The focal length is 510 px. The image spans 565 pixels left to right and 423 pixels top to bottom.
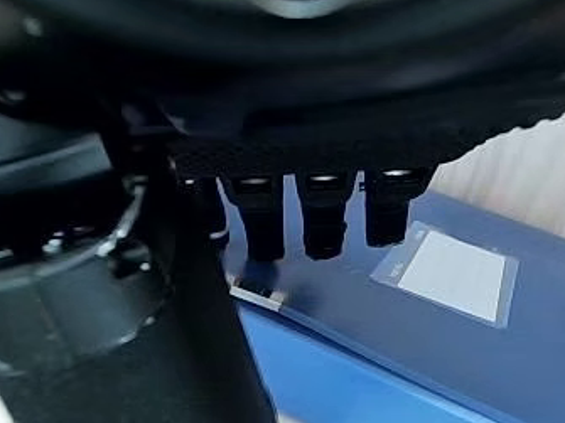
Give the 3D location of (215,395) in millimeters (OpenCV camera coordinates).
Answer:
(-8, 23, 60)

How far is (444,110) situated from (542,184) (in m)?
0.35

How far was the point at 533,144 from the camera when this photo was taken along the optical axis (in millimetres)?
364

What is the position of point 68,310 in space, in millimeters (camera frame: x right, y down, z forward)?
(-22, 10, 51)

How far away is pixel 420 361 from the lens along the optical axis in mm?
162

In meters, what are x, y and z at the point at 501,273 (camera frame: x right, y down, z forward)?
(0.108, 0.031, 0.249)

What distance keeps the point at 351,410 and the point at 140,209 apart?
13.7 centimetres

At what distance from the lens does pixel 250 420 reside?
6.5 centimetres

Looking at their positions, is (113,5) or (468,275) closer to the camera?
(113,5)

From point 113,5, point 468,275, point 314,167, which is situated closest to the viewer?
point 113,5

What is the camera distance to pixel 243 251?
0.20m

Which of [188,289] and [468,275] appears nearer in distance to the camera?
[188,289]

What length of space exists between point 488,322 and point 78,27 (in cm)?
19.0

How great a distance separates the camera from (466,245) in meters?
0.27

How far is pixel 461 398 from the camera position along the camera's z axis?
0.494ft

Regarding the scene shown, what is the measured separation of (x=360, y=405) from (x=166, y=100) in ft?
0.45

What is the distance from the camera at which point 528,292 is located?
0.24 meters

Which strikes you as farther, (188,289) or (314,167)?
(314,167)

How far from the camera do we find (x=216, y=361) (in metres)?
0.06

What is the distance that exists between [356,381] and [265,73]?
132mm

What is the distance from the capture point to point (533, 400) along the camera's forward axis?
0.505 ft

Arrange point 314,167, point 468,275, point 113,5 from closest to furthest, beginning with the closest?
point 113,5 < point 314,167 < point 468,275
